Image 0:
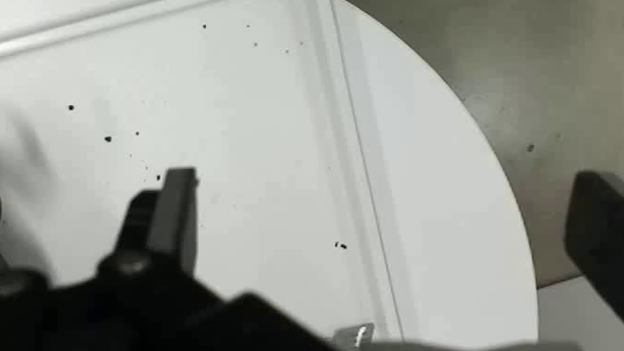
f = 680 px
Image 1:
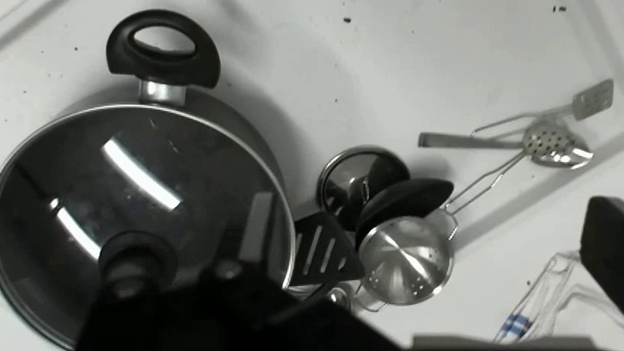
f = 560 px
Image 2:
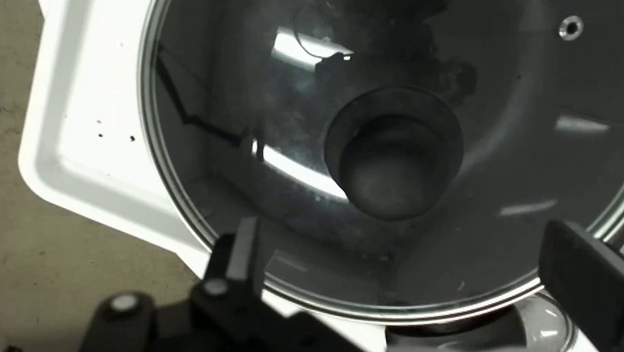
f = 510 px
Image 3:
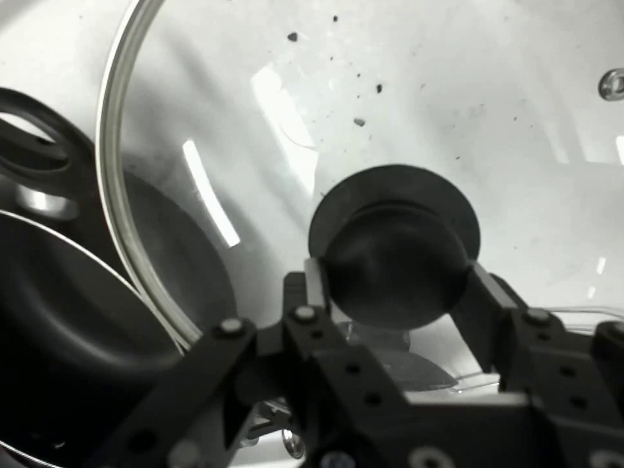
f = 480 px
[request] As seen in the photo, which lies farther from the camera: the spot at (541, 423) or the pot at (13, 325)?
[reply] pot at (13, 325)
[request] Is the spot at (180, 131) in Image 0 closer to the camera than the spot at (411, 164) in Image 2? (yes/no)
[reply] No
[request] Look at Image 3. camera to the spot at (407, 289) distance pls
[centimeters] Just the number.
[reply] 15.6
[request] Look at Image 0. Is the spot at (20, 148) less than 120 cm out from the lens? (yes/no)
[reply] Yes
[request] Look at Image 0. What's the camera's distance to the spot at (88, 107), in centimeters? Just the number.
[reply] 60.0
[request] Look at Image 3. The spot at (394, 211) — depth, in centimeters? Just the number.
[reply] 15.3
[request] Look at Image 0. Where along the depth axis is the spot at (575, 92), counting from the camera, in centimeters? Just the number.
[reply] 157.2
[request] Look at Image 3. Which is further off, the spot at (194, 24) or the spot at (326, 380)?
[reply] spot at (194, 24)
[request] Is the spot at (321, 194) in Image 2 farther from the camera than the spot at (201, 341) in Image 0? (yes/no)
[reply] Yes
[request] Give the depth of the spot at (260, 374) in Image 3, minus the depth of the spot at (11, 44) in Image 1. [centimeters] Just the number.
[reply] -38.1
